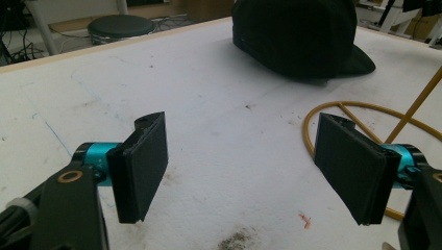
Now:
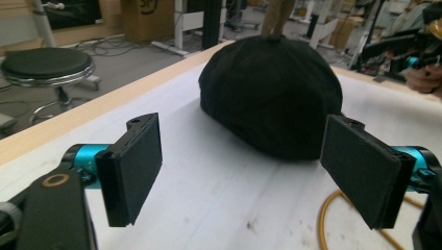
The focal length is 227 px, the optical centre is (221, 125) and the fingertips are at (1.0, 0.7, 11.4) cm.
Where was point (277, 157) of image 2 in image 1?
[288, 77]
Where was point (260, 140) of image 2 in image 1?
[271, 55]
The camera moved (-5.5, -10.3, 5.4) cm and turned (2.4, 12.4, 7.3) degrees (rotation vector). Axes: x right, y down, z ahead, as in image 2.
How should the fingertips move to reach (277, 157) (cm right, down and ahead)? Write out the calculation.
In image 1: (288, 77)
Lens distortion: small
Corrected for the turn = (288, 77) rotated by (-2.4, -12.4, -7.3) degrees = (231, 84)
Parallax in y = 84 − 157 = -73 px
Pixels from centre = 84 − 125 = -41 px
Depth = (focal length × move down − pixels from centre × move ahead) / parallax = (227 × (-10.3) − (-41) × 5.4) / (-73) = (-2338.1 − (-221.4)) / (-73) = -2116.7 / (-73) = 29.0 cm
Right of the camera ≈ 7.3 cm
Down from the camera ≈ 4.2 cm
From the fingertips = (right, down, depth) − fingertips = (7.3, 4.2, 29.0) − (1.0, 0.7, 11.4) = (6.3, 3.5, 17.6) cm
Between the fingers? no
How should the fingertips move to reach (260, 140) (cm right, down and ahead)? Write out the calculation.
In image 1: (271, 55)
Lens distortion: small
Corrected for the turn = (271, 55) rotated by (-2.4, -12.4, -7.3) degrees = (213, 64)
Parallax in y = 64 − 140 = -76 px
Pixels from centre = 64 − 125 = -61 px
Depth = (focal length × move down − pixels from centre × move ahead) / parallax = (227 × (-10.3) − (-61) × 5.4) / (-76) = (-2338.1 − (-329.4)) / (-76) = -2008.7 / (-76) = 26.4 cm
Right of the camera = (x − centre x) × depth / focal length = (260 − 221) × 26.4 / 227 = 4.5 cm
Down from the camera = (y − centre y) × depth / focal length = (140 − 125) × 26.4 / 227 = 1.7 cm
From the fingertips = (right, down, depth) − fingertips = (4.5, 1.7, 26.4) − (1.0, 0.7, 11.4) = (3.5, 1.0, 15.0) cm
Between the fingers? no
